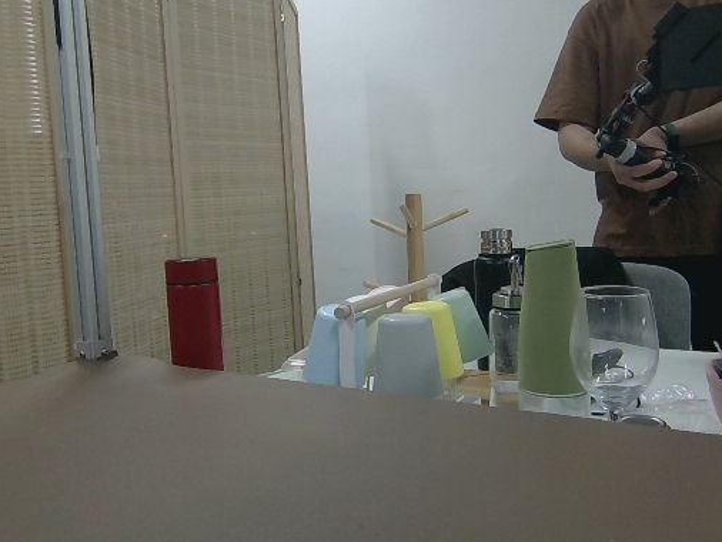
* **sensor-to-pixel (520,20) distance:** 7.9 feet
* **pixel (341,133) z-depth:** 9.1 feet
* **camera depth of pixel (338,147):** 9.2 feet
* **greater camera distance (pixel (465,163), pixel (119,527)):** pixel (465,163)
